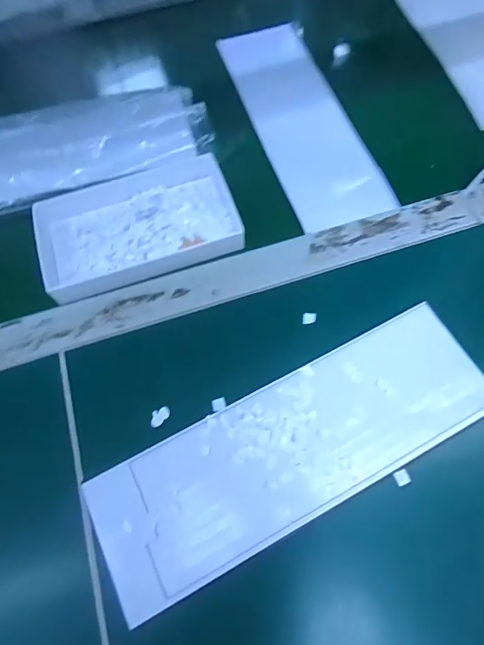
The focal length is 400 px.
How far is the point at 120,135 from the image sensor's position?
41.9 cm

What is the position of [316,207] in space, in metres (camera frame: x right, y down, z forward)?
(0.072, -0.111, 0.388)

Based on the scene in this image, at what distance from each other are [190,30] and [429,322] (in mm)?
563

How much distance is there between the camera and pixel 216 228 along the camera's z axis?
37.7 centimetres

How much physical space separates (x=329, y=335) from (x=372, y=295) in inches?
2.09

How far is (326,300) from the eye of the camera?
34.4 centimetres

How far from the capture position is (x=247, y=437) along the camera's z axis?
0.984 feet

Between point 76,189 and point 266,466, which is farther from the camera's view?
point 76,189

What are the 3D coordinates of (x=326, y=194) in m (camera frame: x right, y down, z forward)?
(0.083, -0.125, 0.396)

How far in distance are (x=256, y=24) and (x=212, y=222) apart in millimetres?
441

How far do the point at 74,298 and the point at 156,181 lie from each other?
0.474ft

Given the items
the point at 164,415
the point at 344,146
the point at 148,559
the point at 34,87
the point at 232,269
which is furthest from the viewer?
the point at 34,87

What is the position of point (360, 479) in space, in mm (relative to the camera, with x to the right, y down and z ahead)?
(84, 112, 286)

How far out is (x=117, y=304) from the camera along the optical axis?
0.350 meters

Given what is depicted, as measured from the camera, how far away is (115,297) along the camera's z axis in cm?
35.0

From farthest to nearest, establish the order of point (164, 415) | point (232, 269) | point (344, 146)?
point (344, 146) > point (232, 269) > point (164, 415)

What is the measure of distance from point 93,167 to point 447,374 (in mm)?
375

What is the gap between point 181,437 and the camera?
30.3 centimetres

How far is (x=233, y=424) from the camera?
0.304 m

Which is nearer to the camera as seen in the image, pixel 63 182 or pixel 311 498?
pixel 311 498

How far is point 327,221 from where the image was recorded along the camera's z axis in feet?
1.248

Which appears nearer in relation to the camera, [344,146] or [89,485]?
[89,485]

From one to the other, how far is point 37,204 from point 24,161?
0.055m
